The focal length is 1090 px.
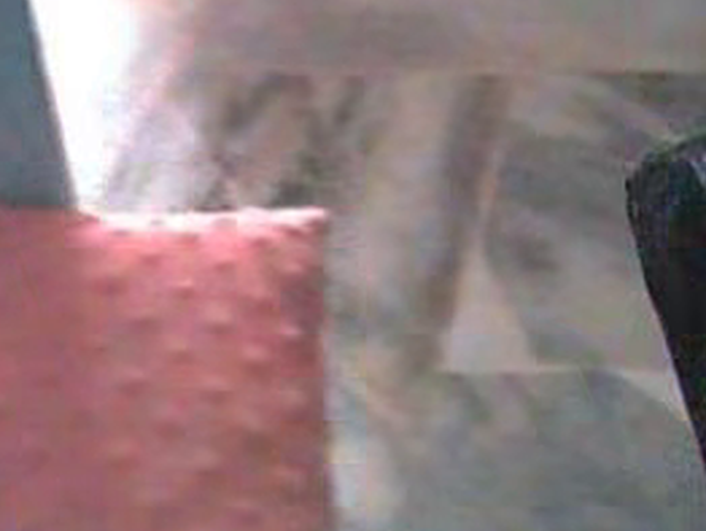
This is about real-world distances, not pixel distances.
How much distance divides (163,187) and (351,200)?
15.2cm

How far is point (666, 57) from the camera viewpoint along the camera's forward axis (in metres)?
0.95

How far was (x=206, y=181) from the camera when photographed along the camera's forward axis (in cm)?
87.7

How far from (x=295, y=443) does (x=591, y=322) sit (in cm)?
47.9

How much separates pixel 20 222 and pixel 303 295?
110 millimetres

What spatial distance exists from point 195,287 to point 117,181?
51.3 centimetres

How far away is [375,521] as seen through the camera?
2.347 feet

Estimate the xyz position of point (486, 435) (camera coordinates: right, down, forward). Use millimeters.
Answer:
(84, 108, 753)

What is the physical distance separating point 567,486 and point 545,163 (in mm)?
267

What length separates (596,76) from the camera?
0.94 m

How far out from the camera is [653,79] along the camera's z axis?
3.061 ft

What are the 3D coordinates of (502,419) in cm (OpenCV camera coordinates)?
(9.5, 9.8, 76.0)

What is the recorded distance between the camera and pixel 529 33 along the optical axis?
96.7 centimetres

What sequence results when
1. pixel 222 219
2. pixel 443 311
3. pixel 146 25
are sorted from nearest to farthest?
pixel 222 219
pixel 443 311
pixel 146 25

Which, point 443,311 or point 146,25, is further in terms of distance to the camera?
point 146,25

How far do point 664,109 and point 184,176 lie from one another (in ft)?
1.29

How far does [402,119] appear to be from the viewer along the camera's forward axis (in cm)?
91.3

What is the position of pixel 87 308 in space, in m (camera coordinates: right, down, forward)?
(-0.092, 0.015, 0.376)

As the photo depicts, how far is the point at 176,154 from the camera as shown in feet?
2.93

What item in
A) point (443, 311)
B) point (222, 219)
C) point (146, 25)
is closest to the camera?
point (222, 219)

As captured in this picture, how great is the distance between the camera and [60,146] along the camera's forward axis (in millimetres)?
424

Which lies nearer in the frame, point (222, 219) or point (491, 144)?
point (222, 219)
